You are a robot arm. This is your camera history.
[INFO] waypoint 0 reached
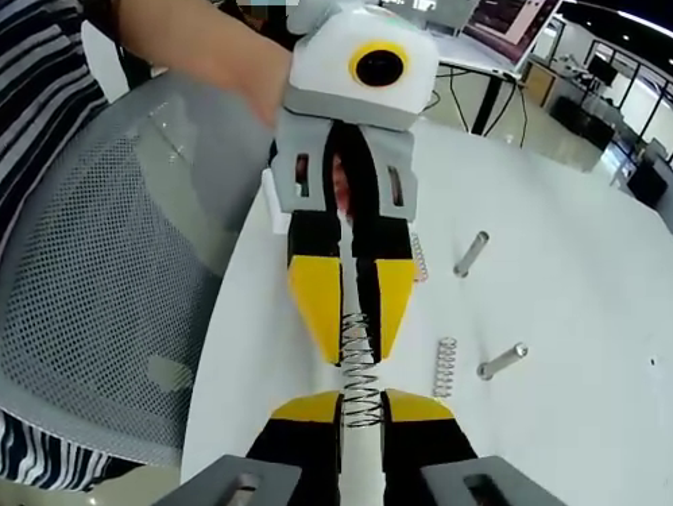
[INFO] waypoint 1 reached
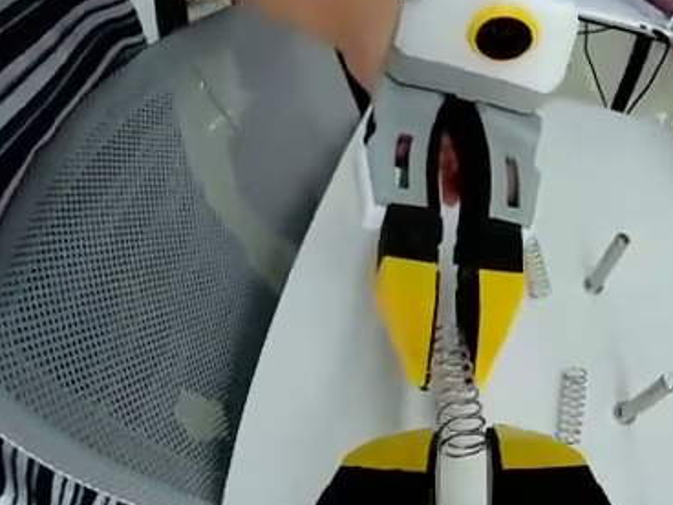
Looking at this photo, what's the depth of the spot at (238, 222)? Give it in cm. 29.7 centimeters.
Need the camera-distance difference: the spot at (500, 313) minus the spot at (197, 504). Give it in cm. -4.3 centimeters.
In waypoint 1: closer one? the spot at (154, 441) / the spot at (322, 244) The spot at (154, 441).
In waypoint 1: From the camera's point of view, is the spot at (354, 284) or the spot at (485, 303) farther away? The spot at (354, 284).
